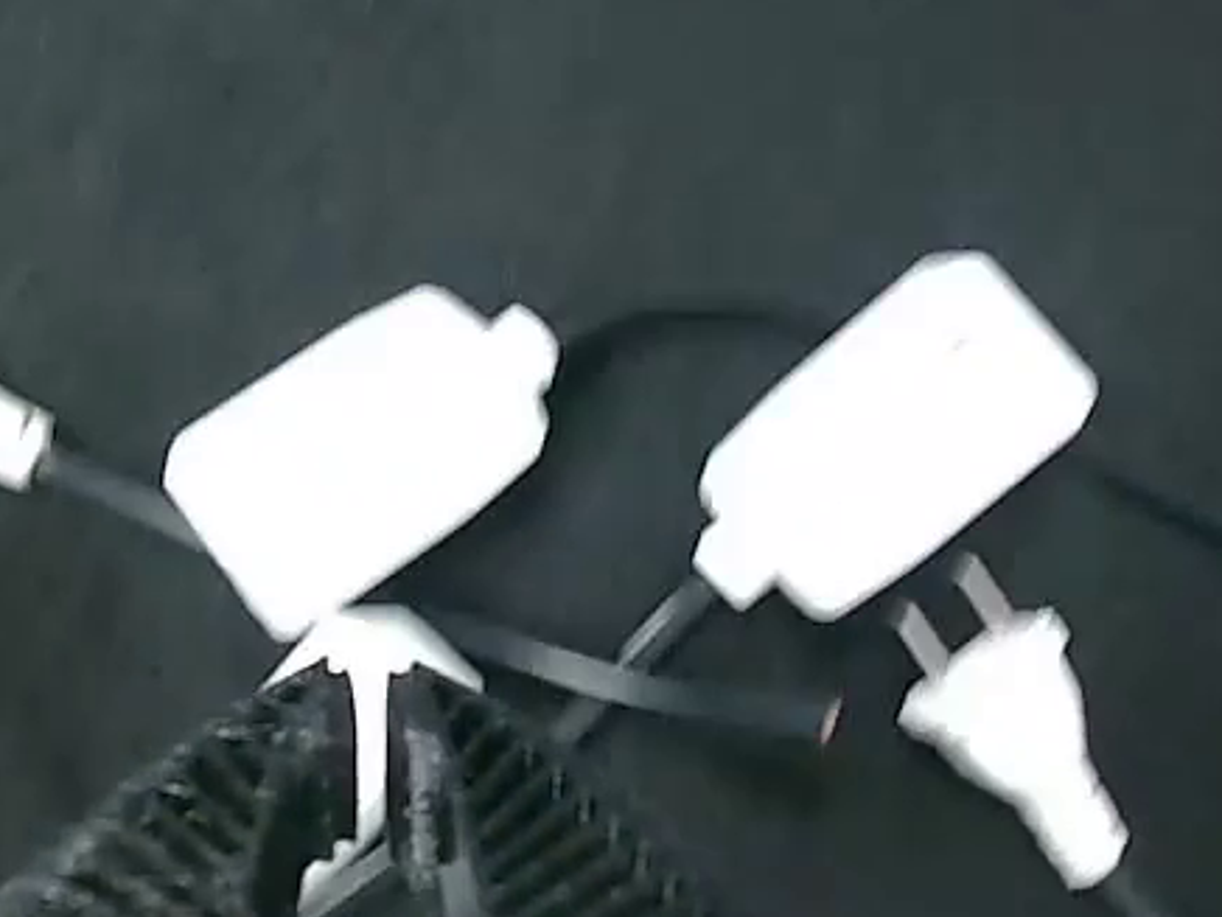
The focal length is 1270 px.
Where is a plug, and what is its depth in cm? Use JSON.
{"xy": [1013, 713], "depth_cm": 19.0}
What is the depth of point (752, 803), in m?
0.199
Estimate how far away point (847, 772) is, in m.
0.199
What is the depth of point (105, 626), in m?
0.200
